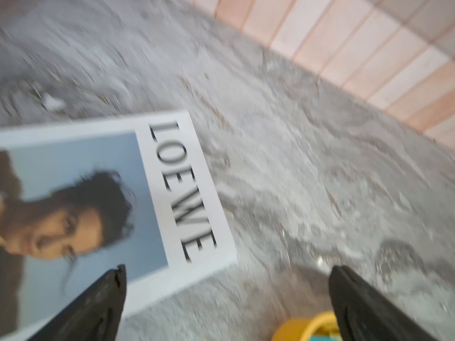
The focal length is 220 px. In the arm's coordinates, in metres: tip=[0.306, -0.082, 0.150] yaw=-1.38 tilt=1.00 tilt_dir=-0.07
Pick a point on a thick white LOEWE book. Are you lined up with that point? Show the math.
Thick white LOEWE book: pixel (51, 202)
Going straight down, the gripper lands at: (182, 271)
Gap right in the image ≈ -0.106 m
Gap up in the image ≈ 0.045 m
Image right, in the arm's axes = (cos(yaw), sin(yaw)) = (cos(-1.38), sin(-1.38)) = (0.190, -0.982)
Image up, in the arm's axes = (-sin(yaw), cos(yaw)) = (0.982, 0.190)
Move = gap right * image right + gap up * image up = -0.106 * (0.190, -0.982) + 0.045 * (0.982, 0.190) = (0.024, 0.113) m
Target = tip + move = (0.306, -0.082) + (0.024, 0.113) = (0.330, 0.031) m
Length of the move = sqrt(0.024^2 + 0.113^2) = 0.116 m
Lined up (within 0.02 m)? 0.116 >= 0.02, so no
